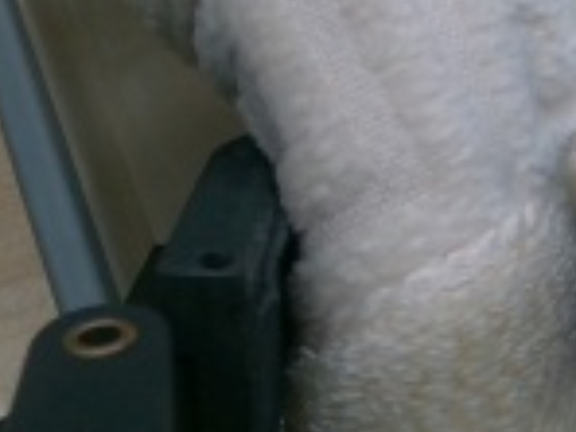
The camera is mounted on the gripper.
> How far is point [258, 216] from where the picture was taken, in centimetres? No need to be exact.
8 centimetres
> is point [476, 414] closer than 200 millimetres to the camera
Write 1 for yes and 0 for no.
1
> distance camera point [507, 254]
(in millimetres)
87 millimetres
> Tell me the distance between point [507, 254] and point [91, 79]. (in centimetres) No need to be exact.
13 centimetres
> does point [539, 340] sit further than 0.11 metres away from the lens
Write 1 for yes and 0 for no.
0
